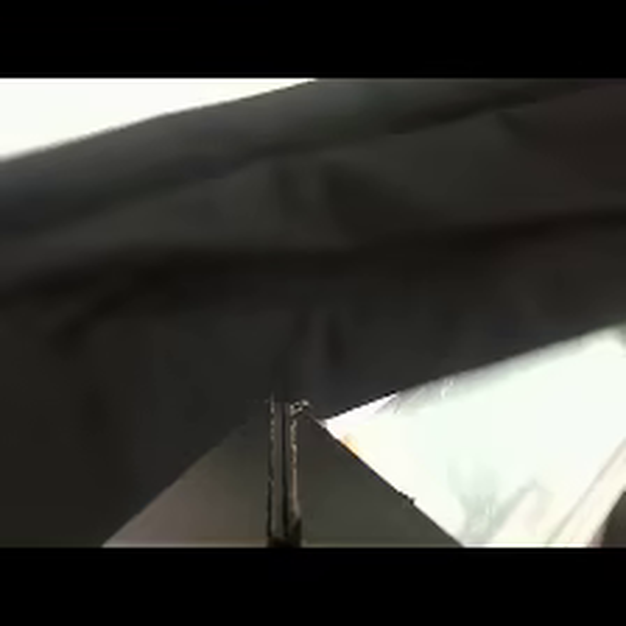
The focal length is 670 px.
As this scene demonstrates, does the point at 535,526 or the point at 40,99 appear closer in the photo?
the point at 40,99

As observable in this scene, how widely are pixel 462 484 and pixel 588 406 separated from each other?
151mm

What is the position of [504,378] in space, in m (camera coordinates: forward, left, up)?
(0.434, -0.137, -0.035)

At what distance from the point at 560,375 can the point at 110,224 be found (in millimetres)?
346

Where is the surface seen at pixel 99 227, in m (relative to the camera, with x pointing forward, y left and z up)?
(0.263, 0.075, 0.038)

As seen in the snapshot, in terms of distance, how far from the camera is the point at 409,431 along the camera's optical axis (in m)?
0.381

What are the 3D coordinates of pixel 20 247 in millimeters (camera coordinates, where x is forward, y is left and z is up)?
(245, 99, 28)

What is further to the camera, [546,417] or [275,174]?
[546,417]

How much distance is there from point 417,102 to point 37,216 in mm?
217

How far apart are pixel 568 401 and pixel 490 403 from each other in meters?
0.095

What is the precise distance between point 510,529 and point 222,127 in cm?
32.7

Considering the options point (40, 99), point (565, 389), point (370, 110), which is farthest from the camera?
point (565, 389)

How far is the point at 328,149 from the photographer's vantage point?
33.2 cm

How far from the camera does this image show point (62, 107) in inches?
9.77

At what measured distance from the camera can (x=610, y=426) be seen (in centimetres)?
52.9

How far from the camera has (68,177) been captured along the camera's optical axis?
25.3 centimetres

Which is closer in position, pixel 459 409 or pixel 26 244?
pixel 26 244

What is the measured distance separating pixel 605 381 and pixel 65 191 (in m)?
0.432

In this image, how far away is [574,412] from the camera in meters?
0.494

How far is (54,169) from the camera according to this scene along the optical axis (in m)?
0.249

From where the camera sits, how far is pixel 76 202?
256 millimetres

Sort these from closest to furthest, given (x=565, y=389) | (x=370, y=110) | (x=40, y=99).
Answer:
1. (x=40, y=99)
2. (x=370, y=110)
3. (x=565, y=389)

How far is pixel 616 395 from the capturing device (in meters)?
0.530
